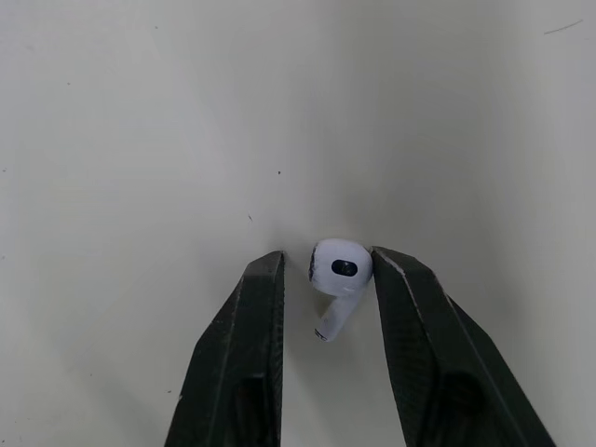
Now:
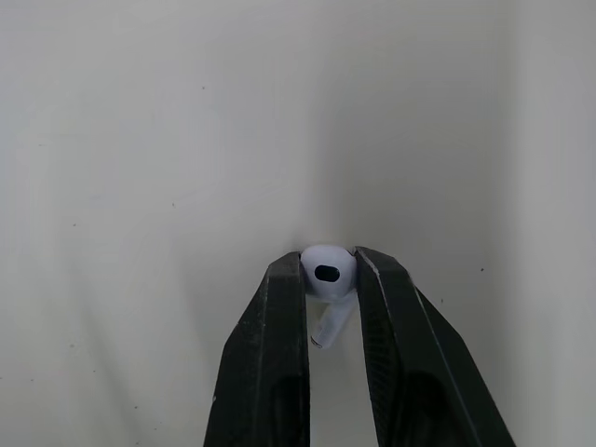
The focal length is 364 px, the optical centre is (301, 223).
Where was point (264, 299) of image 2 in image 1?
on the gripper
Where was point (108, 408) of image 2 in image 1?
out of view
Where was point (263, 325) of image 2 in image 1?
on the gripper
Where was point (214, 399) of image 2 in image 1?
on the gripper
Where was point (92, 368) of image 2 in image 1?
out of view
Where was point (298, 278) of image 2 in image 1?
on the gripper
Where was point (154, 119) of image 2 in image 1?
out of view
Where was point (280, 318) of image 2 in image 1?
on the gripper
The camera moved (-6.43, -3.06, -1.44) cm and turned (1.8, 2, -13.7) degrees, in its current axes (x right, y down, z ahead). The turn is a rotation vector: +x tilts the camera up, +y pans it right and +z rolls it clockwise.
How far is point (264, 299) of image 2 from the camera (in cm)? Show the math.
Match in image 1: it moves with the camera, so can't triangulate
Depth by eye: about 7.3 cm
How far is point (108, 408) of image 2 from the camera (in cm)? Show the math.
Match in image 1: out of view, so can't triangulate
Depth by eye: about 10.9 cm
